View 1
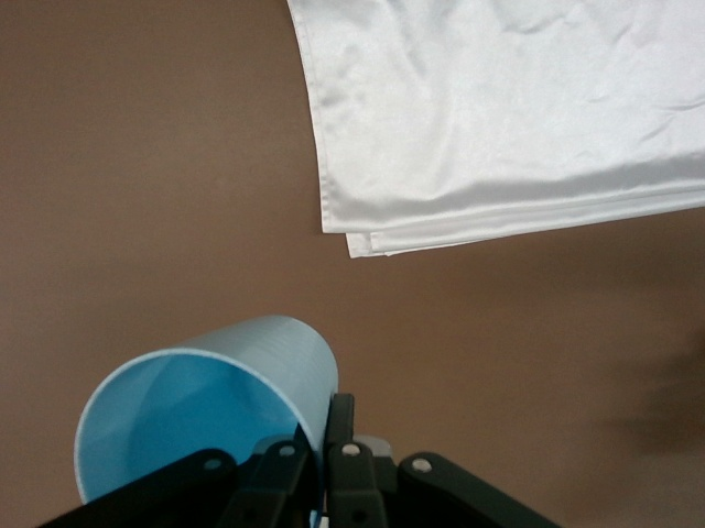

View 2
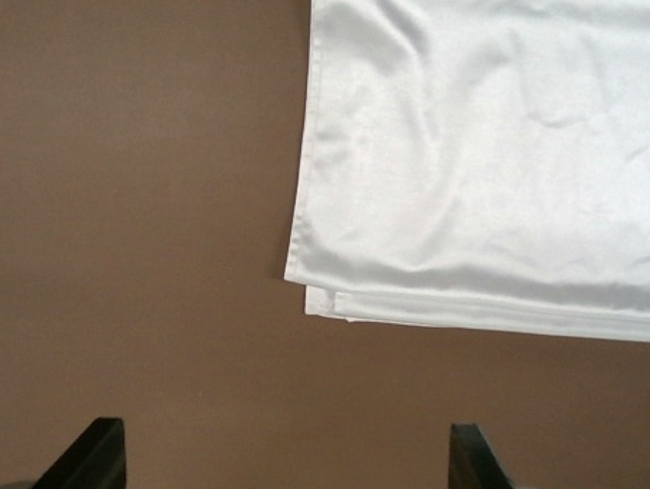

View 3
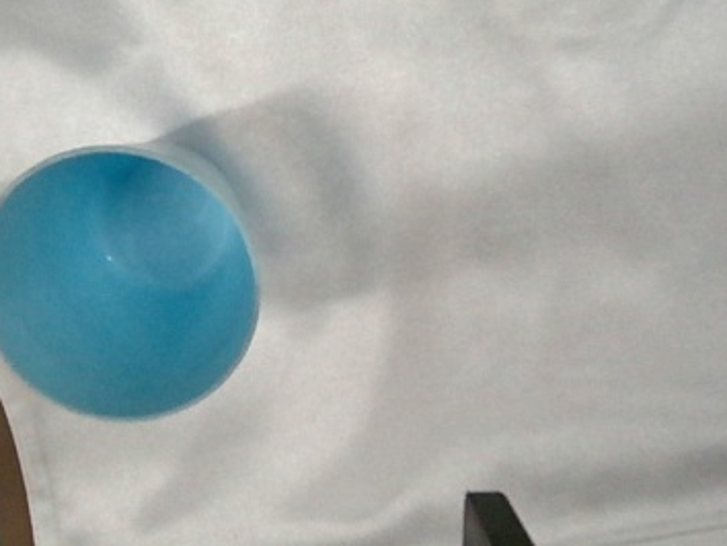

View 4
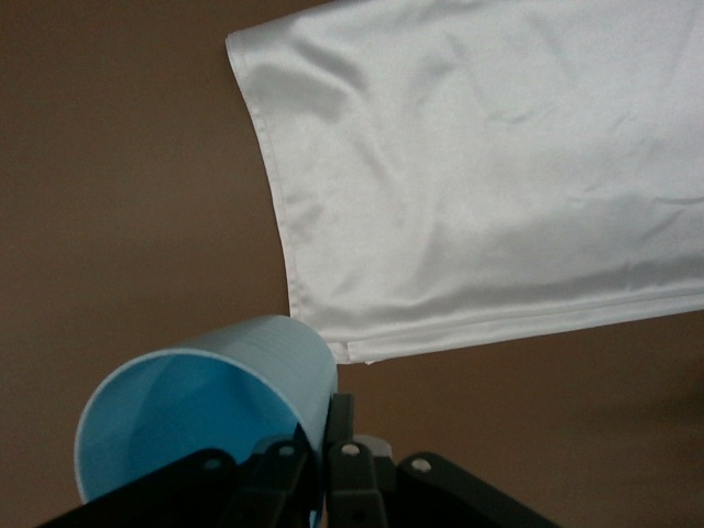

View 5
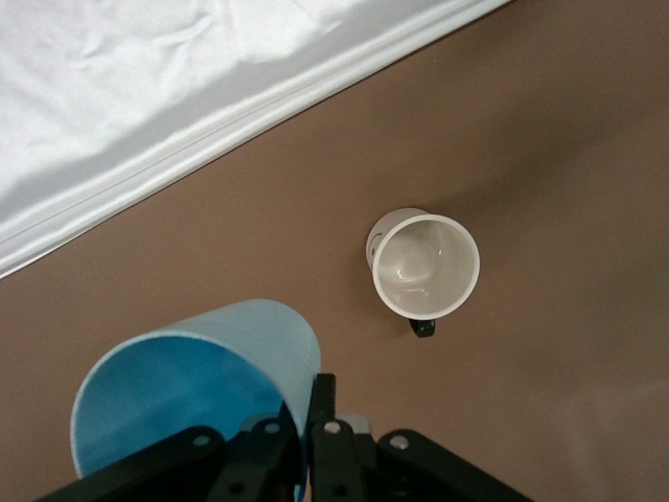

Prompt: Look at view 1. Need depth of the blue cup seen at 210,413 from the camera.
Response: 18.0 centimeters.

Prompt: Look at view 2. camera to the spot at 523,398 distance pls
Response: Maybe 60.2 centimeters.

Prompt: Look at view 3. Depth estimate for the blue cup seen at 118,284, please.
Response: About 28.5 centimeters.

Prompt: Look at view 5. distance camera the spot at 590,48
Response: Somewhere near 39.7 centimeters.

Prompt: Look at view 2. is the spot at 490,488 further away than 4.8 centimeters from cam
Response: Yes.

